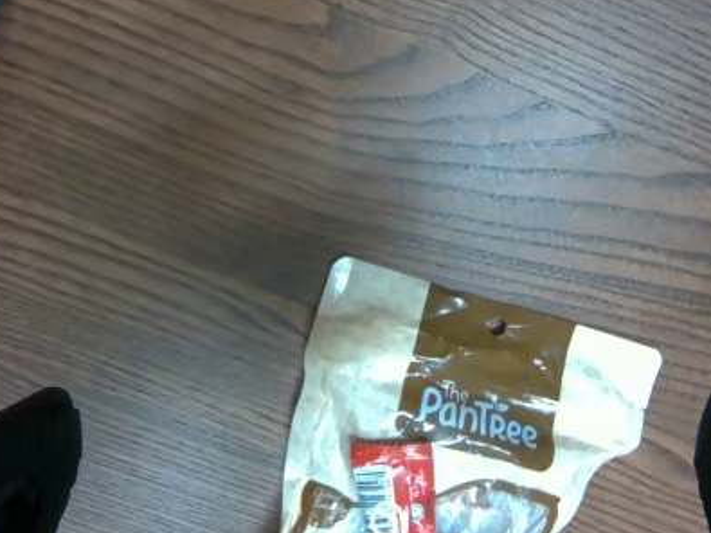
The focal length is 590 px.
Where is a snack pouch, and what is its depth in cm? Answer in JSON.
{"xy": [472, 402], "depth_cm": 24.9}
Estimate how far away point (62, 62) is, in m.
0.238
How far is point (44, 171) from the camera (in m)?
0.244
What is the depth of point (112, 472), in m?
0.267
